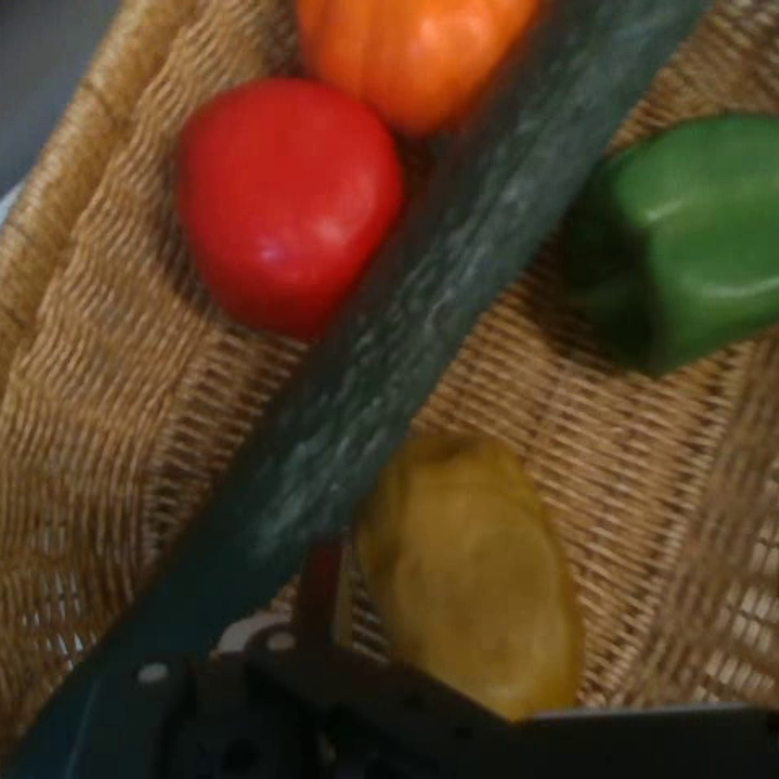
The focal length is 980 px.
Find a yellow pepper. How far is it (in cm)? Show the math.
Position in the image: (474, 568)
Edge pixels: (379, 614), (561, 545)
Size in the image = sqrt((561 - 379)^2 + (614 - 545)^2) = 195 px
Actual size: about 5.4 cm
Depth = focal length * actual size / size in the image = 980 * 5.4 / 195 = 27.1 cm
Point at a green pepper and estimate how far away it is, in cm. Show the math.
Position in the image: (719, 228)
Edge pixels: (668, 129), (760, 332)
Size in the image = sqrt((760 - 668)^2 + (332 - 129)^2) = 223 px
Actual size: about 6.5 cm
Depth = focal length * actual size / size in the image = 980 * 6.5 / 223 = 28.6 cm
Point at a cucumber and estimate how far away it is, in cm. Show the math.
Position in the image: (460, 276)
Edge pixels: (308, 355), (406, 425)
Size in the image = sqrt((406 - 308)^2 + (425 - 355)^2) = 120 px
Actual size: about 3.3 cm
Depth = focal length * actual size / size in the image = 980 * 3.3 / 120 = 26.9 cm
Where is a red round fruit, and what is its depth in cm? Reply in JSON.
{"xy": [289, 198], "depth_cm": 28.3}
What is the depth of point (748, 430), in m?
0.326
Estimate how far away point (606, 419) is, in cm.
33.0
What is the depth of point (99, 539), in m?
0.310
